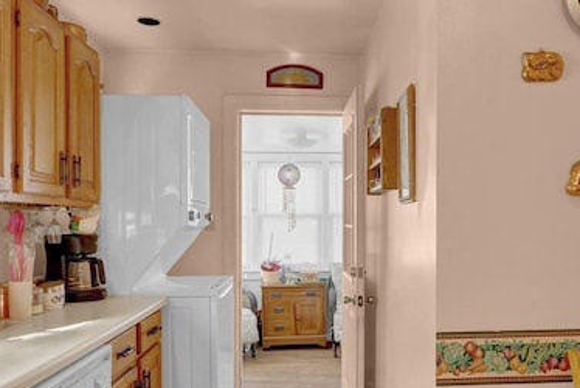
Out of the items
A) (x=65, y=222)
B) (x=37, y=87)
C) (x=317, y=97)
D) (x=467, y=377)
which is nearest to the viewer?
(x=467, y=377)

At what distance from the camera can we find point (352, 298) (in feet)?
10.3

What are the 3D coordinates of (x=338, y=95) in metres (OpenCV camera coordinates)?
(0.34, -0.68, 3.87)

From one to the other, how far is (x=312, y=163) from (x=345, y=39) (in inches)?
134

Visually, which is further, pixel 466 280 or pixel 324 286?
pixel 324 286

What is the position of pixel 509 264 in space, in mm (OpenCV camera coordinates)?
(708, 228, 1732)

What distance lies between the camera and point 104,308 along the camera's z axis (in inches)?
105

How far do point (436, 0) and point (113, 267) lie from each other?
2180 millimetres

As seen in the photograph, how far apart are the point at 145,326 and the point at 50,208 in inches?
29.5

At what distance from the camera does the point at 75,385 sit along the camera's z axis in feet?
5.86

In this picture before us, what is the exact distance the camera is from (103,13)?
3220mm

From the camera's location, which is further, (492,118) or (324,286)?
(324,286)

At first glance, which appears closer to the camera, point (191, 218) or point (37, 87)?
point (37, 87)

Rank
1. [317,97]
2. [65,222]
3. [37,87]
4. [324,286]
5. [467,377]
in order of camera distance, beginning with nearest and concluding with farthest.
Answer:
[467,377] < [37,87] < [65,222] < [317,97] < [324,286]

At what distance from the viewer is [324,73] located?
3.87m

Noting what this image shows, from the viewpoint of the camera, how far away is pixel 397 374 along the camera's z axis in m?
2.40

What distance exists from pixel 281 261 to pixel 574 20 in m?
5.24

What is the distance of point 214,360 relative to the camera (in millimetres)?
2916

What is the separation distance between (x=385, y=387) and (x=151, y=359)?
1.16m

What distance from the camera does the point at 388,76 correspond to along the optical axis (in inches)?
108

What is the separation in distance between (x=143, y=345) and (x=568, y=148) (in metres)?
1.99

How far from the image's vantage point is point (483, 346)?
5.63 feet

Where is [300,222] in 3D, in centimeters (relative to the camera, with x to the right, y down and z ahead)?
(13, 36, 686)
